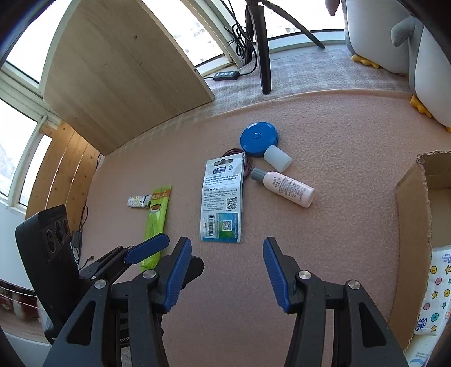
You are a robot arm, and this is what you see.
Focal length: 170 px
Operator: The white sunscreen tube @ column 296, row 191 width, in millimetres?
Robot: 20 millimetres
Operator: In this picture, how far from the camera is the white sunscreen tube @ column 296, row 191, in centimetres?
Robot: 15.6 centimetres
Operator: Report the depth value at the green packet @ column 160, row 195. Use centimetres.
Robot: 28.1 centimetres
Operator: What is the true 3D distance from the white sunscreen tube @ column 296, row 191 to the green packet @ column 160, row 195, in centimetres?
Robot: 21.8 centimetres
